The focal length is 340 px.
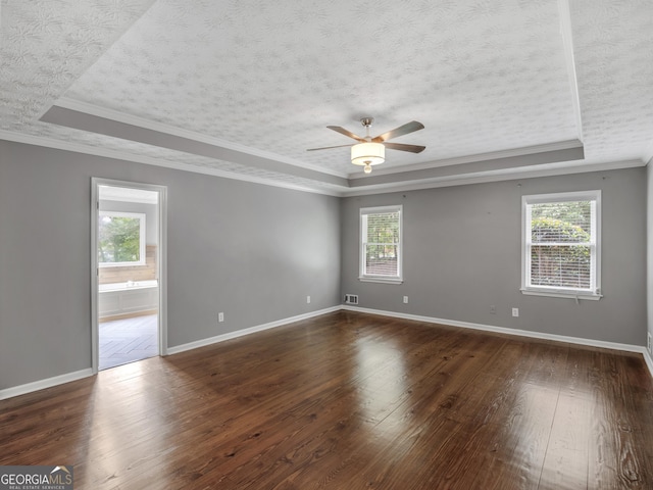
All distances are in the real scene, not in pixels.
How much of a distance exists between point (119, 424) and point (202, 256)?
2.45 meters

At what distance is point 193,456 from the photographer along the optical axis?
228 cm

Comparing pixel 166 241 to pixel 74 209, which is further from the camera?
pixel 166 241

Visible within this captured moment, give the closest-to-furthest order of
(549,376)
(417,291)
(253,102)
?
(253,102), (549,376), (417,291)

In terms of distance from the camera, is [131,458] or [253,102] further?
[253,102]

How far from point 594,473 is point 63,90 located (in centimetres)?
426

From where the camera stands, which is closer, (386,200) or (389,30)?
(389,30)

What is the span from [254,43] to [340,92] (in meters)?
0.91

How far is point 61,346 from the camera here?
352 centimetres

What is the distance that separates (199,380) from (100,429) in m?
1.02

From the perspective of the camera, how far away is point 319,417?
282cm

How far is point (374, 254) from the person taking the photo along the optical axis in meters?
6.90

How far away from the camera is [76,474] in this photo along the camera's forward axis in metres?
2.10

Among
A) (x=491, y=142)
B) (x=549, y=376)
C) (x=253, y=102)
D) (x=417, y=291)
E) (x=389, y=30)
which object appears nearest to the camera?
(x=389, y=30)

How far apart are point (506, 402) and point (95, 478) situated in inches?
125

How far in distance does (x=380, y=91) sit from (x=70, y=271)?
3580 mm

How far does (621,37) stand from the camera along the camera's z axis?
169 cm

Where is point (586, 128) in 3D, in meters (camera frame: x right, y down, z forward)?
(2.34, -1.05, 3.08)

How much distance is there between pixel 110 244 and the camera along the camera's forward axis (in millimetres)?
7008

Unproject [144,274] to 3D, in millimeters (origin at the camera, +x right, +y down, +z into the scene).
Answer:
(-3987, 637, 7473)

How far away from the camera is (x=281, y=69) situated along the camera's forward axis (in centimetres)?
250

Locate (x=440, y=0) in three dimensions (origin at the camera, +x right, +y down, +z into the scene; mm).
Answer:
(589, -1266, 1769)

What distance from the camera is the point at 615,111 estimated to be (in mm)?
2689
